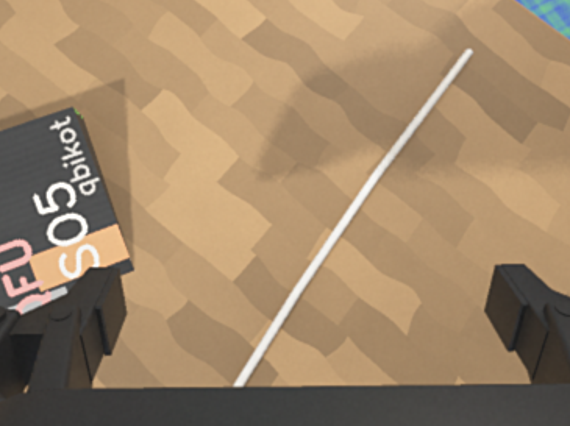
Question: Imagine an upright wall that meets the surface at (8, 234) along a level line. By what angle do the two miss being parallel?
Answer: 79 deg.

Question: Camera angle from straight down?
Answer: 9 deg.

